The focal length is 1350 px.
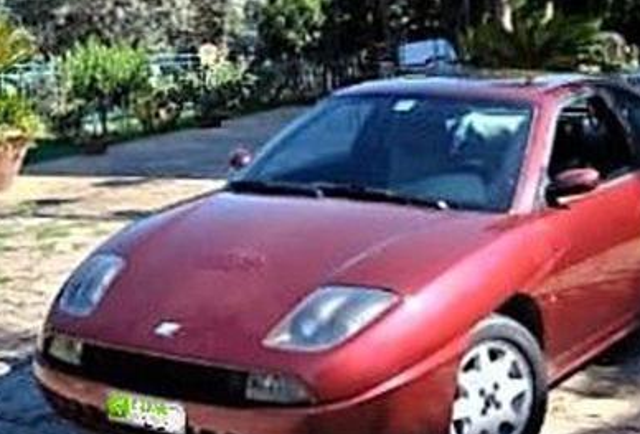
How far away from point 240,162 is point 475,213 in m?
1.33

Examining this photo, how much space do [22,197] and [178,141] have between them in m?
4.97

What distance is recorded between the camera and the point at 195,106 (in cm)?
1925

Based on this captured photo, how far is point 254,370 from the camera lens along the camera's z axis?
4147 mm

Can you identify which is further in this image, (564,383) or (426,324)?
(564,383)

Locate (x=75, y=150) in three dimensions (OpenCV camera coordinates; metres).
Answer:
(-2.84, -0.76, 15.84)

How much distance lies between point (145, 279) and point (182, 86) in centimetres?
1466

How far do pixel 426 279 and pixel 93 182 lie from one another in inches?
354

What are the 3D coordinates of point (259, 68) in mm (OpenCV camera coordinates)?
(-963, -2383, 21865)

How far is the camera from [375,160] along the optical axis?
211 inches

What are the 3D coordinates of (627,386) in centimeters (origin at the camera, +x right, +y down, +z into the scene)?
(131, 73, 568)

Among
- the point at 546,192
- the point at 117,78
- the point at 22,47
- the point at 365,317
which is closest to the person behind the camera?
the point at 365,317

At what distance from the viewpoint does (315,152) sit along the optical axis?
5.57 m

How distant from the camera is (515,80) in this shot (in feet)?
19.1

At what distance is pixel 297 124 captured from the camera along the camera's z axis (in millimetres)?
5842

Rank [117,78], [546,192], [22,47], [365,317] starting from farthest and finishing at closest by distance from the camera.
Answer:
1. [117,78]
2. [22,47]
3. [546,192]
4. [365,317]

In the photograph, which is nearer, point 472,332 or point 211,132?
point 472,332

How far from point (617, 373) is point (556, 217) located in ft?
3.68

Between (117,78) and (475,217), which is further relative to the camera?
(117,78)

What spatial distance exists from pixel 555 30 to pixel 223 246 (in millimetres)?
6569

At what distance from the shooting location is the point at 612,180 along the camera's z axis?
18.6ft

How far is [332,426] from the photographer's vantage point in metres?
4.10

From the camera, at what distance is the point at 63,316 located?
15.4 feet
